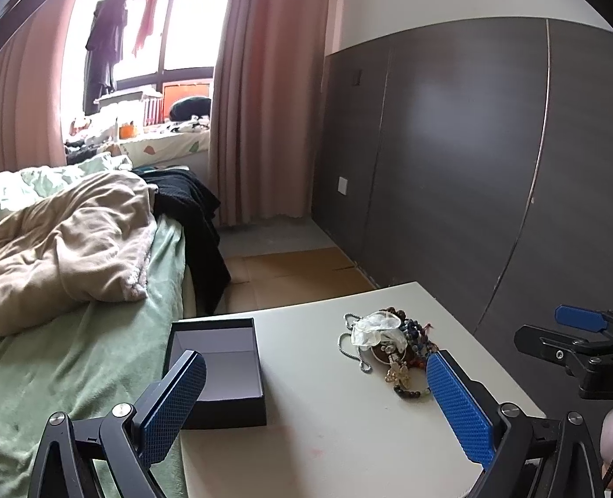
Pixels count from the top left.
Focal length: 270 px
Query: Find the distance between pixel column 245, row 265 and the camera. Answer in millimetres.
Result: ~1356 mm
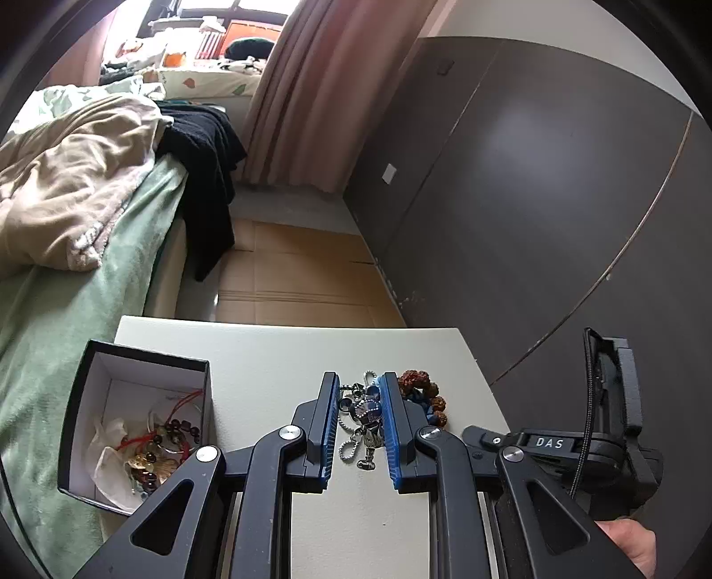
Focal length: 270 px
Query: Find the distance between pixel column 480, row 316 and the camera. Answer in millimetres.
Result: ~745 mm
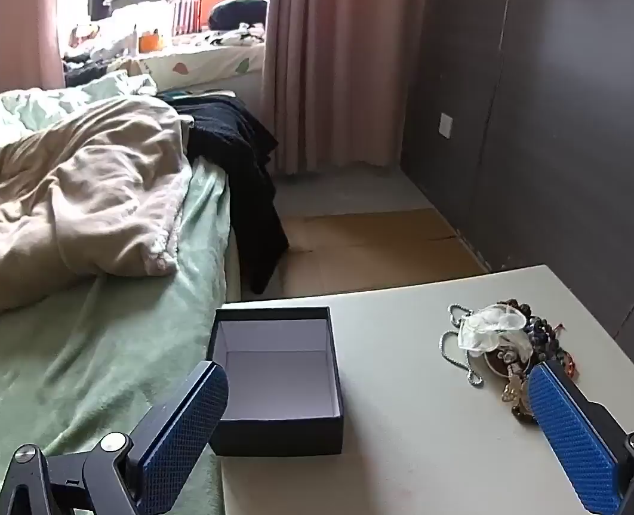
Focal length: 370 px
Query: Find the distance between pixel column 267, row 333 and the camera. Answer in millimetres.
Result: ~334 mm
